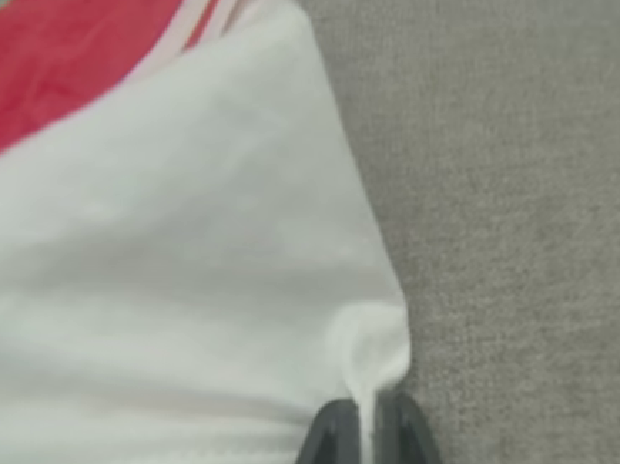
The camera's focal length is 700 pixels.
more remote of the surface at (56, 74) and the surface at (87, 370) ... The surface at (56, 74).
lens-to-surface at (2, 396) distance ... 99 mm.
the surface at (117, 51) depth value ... 144 mm.
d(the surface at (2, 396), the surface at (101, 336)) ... 16 mm.
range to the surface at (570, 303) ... 93 mm.
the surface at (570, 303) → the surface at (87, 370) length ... 67 mm.
